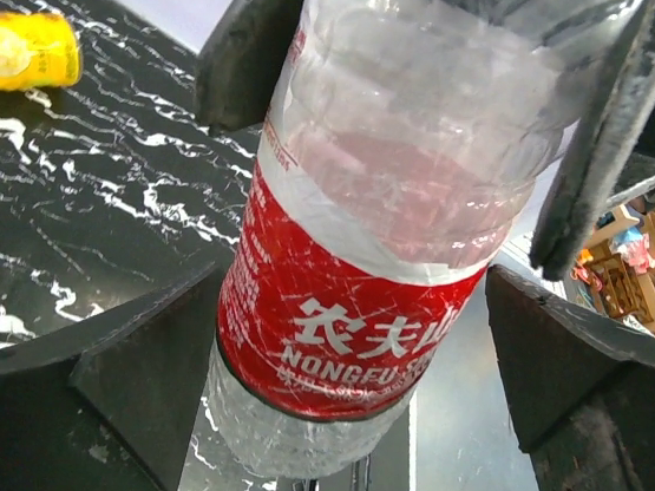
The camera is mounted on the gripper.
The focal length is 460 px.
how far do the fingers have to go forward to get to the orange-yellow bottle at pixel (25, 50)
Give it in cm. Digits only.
29.1
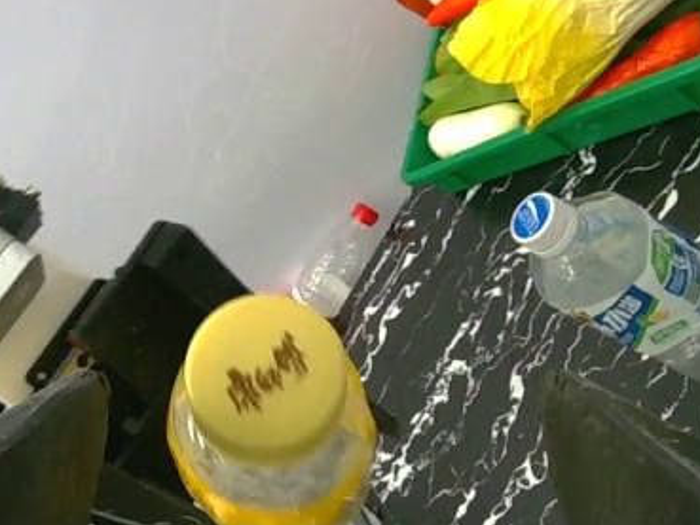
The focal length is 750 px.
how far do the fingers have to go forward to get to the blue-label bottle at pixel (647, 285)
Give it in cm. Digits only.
17.0
